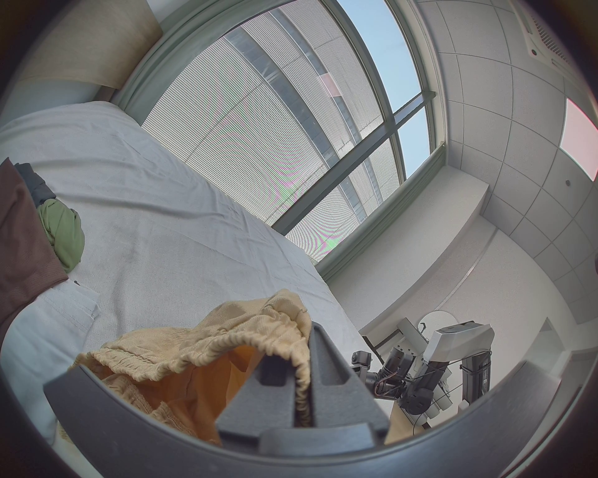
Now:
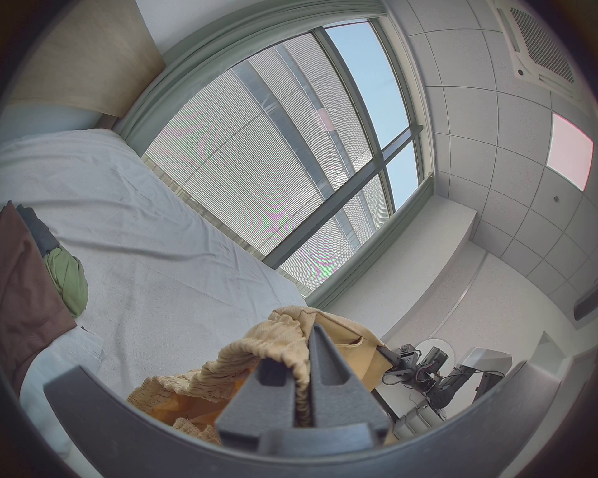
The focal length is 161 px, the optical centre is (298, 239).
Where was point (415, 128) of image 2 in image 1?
[427, 94]
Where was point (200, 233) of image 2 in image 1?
[207, 195]
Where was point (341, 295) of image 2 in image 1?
[350, 263]
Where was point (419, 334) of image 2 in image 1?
[425, 305]
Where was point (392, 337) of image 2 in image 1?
[399, 306]
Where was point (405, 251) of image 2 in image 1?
[415, 221]
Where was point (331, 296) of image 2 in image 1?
[337, 266]
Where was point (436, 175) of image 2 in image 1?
[449, 145]
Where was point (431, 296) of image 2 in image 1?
[439, 268]
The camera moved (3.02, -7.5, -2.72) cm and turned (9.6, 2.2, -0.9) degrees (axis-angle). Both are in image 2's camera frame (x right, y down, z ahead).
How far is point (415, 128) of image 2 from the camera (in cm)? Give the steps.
In image 1: (427, 94)
Lens distortion: too large to triangulate
Estimated depth ≈ 159.4 cm
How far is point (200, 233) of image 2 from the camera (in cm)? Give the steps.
In image 1: (207, 195)
Lens distortion: too large to triangulate
Estimated depth ≈ 78.6 cm
